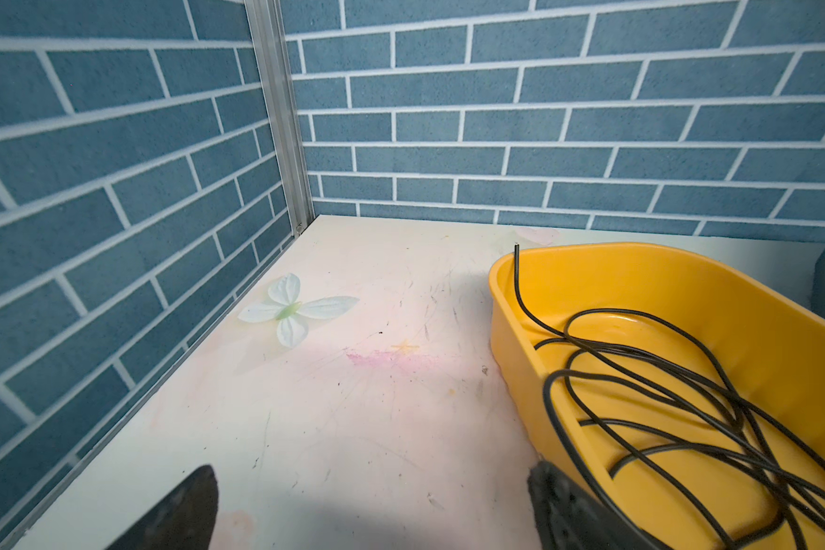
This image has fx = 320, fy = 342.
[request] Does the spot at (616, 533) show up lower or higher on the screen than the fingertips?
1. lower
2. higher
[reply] 1.
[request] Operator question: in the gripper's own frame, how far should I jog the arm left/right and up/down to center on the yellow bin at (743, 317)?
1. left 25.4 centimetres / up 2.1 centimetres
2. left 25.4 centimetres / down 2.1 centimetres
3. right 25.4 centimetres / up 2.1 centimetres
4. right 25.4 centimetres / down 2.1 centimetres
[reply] 4.
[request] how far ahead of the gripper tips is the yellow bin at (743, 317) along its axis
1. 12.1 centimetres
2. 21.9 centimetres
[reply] 1.
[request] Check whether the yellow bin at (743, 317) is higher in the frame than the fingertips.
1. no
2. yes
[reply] 2.
